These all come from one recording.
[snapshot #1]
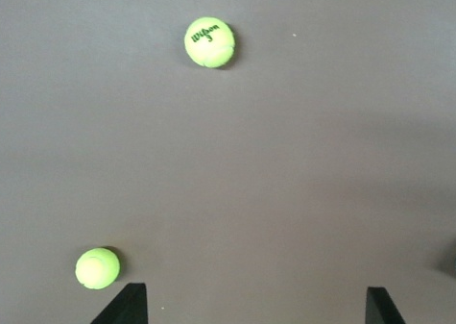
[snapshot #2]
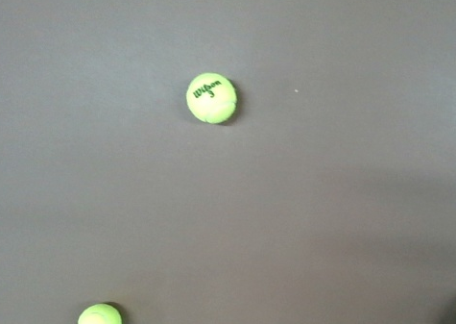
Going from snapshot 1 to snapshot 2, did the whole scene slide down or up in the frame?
down
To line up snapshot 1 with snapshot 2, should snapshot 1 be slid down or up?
down
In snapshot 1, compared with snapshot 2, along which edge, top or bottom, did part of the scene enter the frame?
bottom
